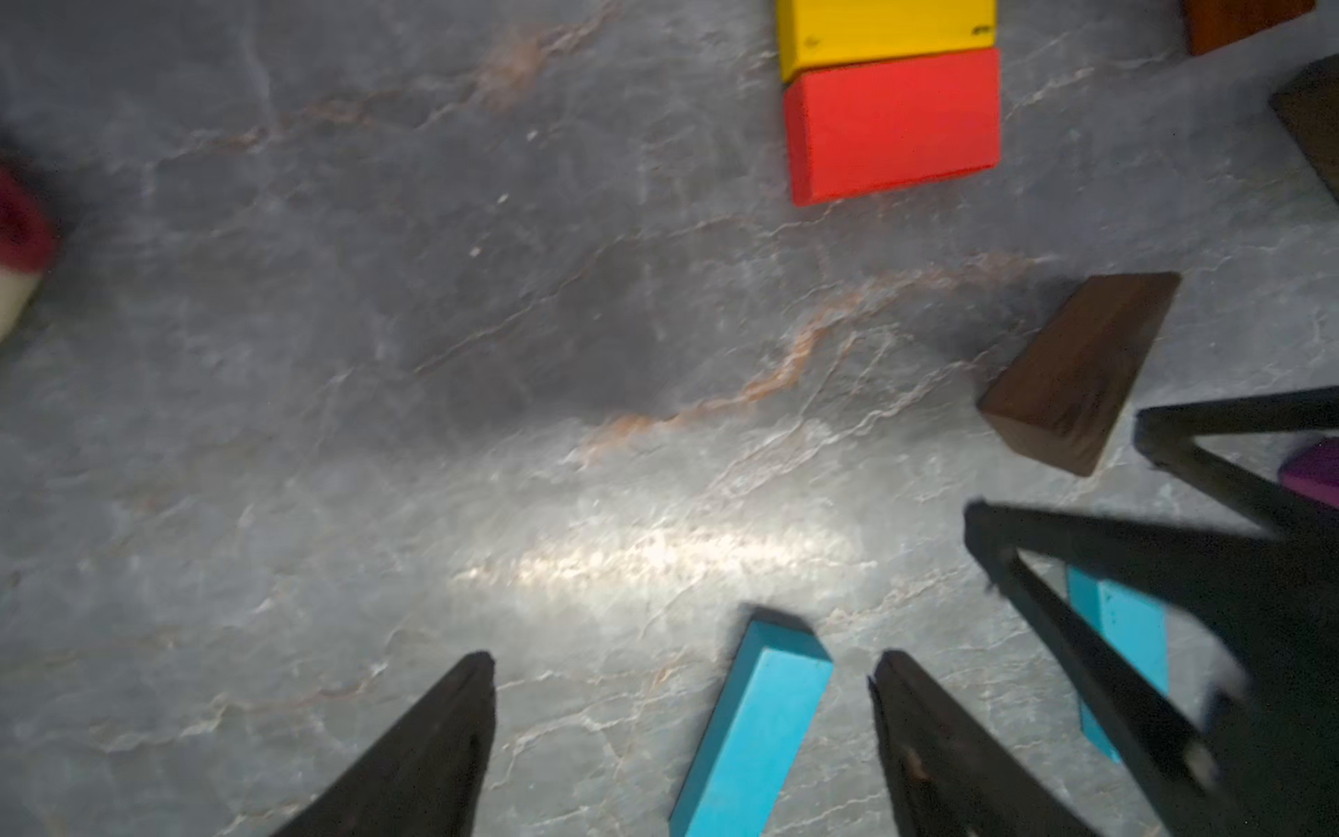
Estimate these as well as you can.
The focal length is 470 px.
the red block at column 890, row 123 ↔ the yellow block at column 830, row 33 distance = 2.7 cm.
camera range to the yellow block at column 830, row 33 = 12.5 cm.
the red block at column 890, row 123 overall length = 6.2 cm.
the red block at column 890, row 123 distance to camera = 13.1 cm.
